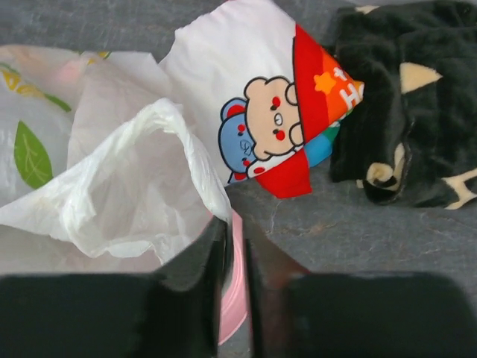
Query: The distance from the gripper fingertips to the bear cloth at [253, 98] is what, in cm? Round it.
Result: 22 centimetres
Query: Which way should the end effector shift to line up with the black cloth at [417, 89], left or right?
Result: right
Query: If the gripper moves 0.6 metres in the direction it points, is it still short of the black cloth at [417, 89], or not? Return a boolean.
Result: false
